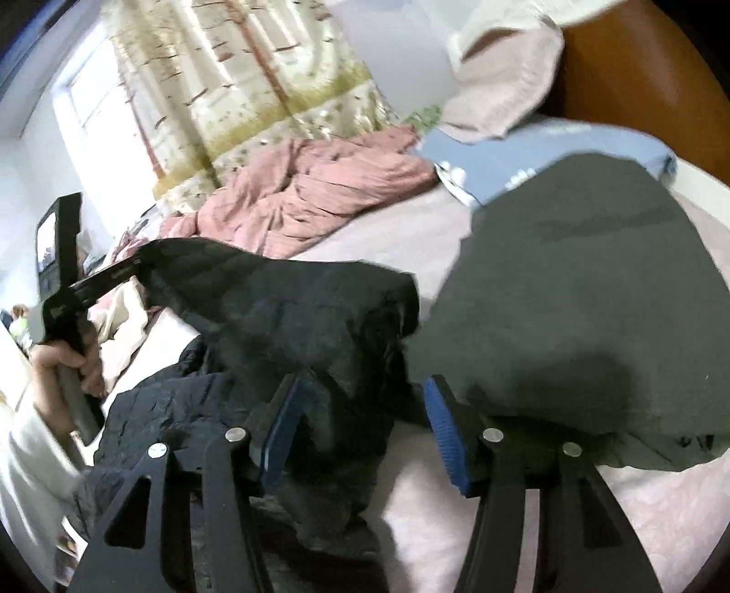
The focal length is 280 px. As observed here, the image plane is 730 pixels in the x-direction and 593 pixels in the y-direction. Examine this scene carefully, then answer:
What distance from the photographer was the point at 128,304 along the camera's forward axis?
66.5 cm

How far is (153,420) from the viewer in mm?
302

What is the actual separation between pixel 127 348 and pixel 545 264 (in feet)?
3.087

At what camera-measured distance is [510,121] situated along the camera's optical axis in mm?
439

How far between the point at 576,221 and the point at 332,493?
269mm

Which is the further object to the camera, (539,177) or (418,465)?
(539,177)

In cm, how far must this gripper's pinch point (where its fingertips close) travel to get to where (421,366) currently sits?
6.5

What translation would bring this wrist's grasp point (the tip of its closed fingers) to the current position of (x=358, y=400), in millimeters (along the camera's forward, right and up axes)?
(36, -4, -20)

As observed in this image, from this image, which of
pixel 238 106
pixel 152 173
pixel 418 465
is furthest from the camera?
pixel 152 173

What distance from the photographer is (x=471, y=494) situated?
60 mm

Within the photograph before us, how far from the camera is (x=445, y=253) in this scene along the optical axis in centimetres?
38.0

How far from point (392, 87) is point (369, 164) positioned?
836 millimetres

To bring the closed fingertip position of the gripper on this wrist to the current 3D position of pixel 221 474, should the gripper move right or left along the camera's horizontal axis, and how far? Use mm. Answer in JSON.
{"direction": "left", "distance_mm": 37}

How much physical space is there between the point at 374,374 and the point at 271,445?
4.37 inches

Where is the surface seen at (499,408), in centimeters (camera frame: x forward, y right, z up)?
(14.7, 8.2, -6.1)

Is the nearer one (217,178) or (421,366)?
(421,366)

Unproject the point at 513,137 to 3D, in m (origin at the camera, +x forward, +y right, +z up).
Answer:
(0.414, 0.293, 0.333)

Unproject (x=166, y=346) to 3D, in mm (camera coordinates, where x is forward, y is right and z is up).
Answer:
(553, -479, -93)

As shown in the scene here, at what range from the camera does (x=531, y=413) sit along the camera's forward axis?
132mm

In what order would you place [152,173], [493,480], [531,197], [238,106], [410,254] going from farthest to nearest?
1. [152,173]
2. [238,106]
3. [410,254]
4. [531,197]
5. [493,480]

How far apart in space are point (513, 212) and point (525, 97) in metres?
0.446

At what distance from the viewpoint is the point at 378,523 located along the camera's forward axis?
6.08 inches

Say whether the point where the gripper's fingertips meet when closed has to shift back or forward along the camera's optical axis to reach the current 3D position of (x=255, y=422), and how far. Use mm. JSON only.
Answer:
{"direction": "back", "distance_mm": 47}

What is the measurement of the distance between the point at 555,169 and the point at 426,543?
37.2cm

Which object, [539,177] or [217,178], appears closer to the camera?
[539,177]

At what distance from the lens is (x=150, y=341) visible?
0.627 meters

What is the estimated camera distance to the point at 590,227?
0.157 meters
